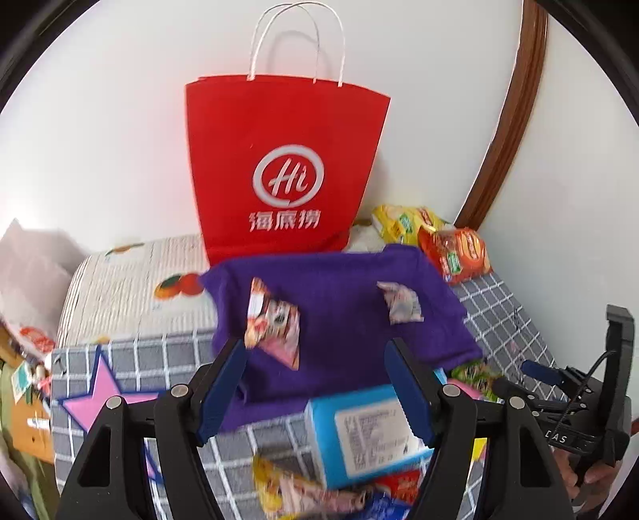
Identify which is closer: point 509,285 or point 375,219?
point 375,219

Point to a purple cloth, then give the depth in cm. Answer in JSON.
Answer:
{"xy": [339, 304], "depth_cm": 34.3}

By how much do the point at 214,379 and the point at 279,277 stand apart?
0.268 metres

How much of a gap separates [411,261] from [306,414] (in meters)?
0.294

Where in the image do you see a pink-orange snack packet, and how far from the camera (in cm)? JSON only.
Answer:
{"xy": [273, 320], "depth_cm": 24.3}

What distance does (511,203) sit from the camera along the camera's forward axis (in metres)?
0.488

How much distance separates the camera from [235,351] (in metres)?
0.099

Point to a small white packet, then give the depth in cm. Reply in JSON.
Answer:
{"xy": [399, 302], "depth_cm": 33.2}

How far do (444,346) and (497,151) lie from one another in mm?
541

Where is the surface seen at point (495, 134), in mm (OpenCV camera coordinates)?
(476, -379, 434)

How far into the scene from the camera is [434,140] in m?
0.417

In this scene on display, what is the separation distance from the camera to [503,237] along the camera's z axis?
0.540 meters

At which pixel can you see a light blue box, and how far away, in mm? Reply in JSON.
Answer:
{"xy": [367, 437], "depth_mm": 181}

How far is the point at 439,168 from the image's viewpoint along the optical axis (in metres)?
0.481

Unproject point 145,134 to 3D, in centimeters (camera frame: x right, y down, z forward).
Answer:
(-24.3, -20.6, 24.4)

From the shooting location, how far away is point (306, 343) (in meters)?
0.294

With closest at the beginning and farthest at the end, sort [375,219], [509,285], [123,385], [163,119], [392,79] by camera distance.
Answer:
[123,385], [163,119], [392,79], [375,219], [509,285]

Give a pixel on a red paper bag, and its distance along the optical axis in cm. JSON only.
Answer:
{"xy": [285, 167], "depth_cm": 25.4}

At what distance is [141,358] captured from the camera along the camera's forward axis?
9.28 inches

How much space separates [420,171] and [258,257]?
0.401 meters

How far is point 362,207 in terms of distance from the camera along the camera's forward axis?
49.8cm

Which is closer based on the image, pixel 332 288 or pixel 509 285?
pixel 332 288
